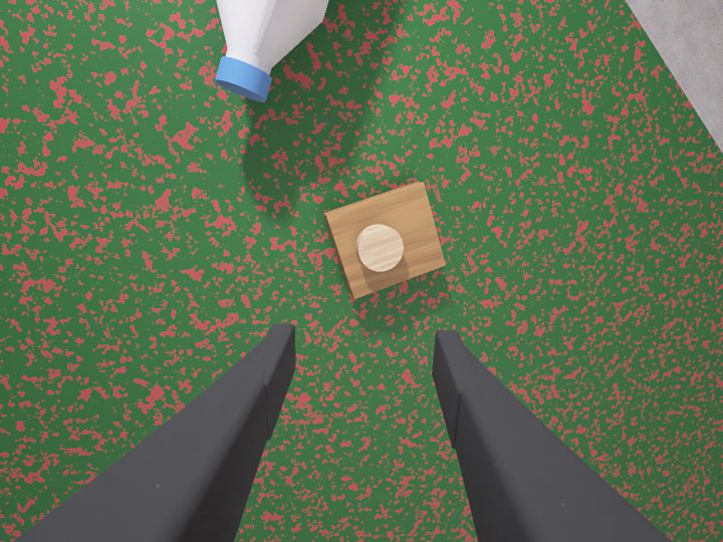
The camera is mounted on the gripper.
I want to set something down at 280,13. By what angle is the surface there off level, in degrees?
40
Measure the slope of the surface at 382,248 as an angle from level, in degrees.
0
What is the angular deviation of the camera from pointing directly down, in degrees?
17
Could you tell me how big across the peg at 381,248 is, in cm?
3.2
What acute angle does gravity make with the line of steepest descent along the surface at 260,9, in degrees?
60
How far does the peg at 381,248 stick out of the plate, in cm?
1.1
